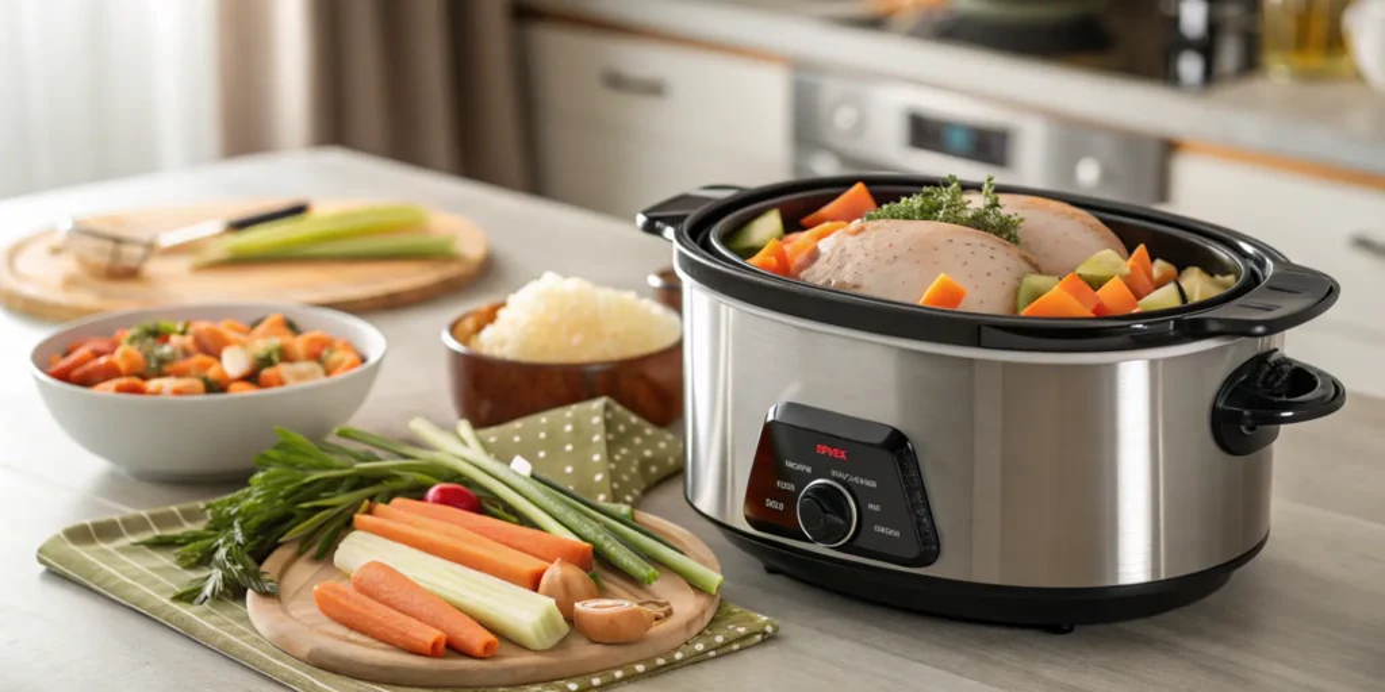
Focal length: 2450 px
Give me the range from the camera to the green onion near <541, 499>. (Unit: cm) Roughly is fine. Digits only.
144
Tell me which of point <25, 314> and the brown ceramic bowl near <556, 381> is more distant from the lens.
point <25, 314>
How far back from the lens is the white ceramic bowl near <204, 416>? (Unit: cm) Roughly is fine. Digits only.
155
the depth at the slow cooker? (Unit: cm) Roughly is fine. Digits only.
129
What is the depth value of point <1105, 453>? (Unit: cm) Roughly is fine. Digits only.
129
